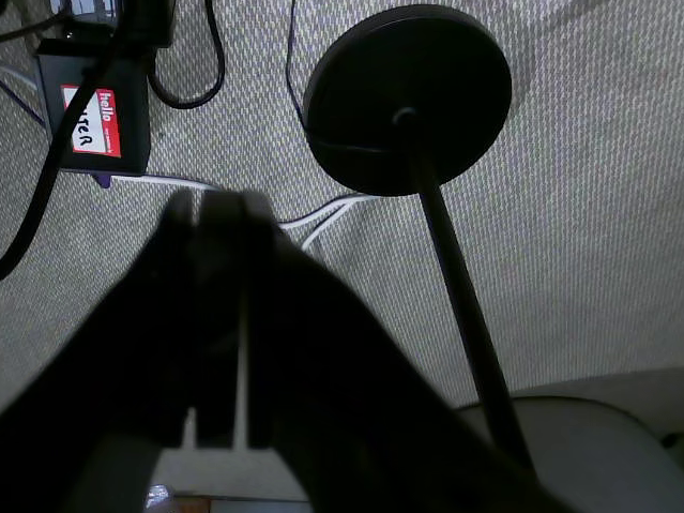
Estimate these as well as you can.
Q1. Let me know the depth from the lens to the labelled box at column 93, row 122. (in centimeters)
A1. roughly 55.6cm

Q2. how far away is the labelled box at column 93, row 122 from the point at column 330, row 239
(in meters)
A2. roughly 0.364m

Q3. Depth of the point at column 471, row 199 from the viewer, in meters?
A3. roughly 0.798m

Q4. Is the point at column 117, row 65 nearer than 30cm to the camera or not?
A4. no

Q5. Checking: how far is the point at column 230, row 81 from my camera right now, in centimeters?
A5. roughly 63.6cm

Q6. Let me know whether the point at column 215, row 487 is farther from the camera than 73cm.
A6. yes

